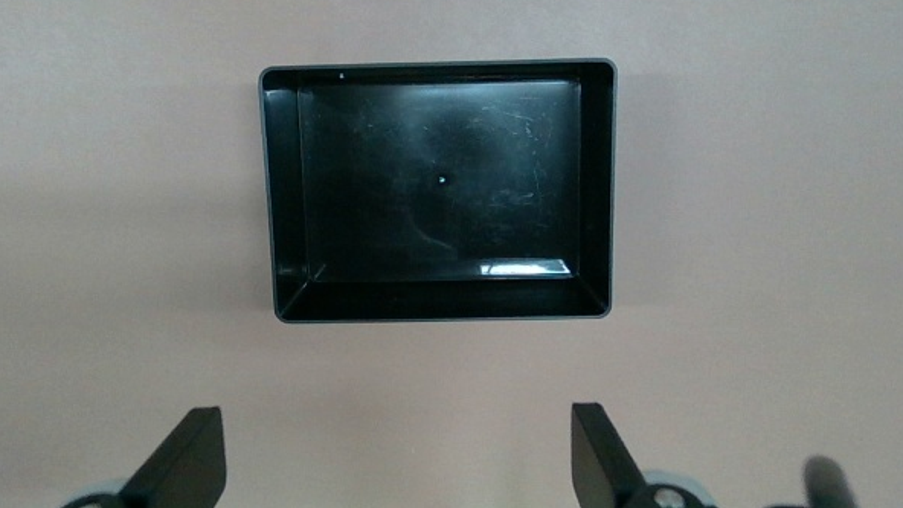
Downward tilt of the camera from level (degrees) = 76 deg
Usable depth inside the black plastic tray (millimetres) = 83 millimeters
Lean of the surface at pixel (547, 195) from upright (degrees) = 90 deg
